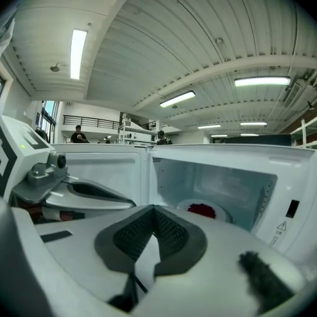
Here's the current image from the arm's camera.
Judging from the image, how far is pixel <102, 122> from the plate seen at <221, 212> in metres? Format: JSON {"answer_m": 6.20}
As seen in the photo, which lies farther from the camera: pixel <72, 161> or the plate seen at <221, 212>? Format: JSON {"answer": "plate seen at <221, 212>"}
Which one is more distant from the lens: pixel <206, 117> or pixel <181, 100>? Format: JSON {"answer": "pixel <206, 117>"}
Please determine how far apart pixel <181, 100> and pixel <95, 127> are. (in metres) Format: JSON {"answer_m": 4.94}
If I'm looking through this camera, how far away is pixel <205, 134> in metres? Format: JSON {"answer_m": 4.48}
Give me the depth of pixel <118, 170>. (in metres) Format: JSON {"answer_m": 0.25}
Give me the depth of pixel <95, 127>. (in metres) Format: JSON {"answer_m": 4.65}
